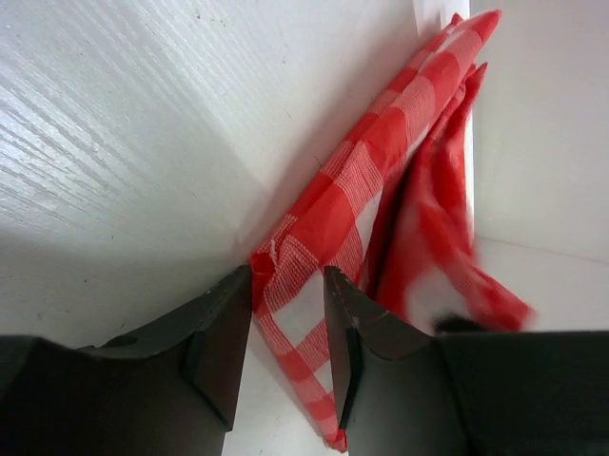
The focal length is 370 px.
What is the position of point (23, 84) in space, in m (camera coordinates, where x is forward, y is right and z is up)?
(0.078, -0.060, 0.032)

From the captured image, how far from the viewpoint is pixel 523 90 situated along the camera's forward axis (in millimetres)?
457

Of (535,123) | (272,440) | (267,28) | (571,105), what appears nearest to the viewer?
(267,28)

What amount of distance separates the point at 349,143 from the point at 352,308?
0.333 ft

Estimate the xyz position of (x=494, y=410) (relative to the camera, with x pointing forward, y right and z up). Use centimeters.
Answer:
(3.0, 1.5, -1.4)

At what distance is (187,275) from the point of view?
128mm

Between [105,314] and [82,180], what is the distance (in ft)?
0.128

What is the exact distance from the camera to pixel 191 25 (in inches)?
4.26

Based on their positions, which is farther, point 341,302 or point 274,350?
point 274,350

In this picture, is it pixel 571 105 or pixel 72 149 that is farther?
pixel 571 105

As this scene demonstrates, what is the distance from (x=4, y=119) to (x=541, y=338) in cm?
10.1

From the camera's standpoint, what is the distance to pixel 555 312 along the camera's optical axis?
2.454 ft

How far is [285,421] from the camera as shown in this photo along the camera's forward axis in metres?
0.215

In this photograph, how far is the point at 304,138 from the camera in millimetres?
169

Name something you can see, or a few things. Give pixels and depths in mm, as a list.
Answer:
- cloth (314, 285): 158 mm

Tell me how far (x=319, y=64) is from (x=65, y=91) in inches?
4.36

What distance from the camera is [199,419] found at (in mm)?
74

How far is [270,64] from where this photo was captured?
0.140 meters
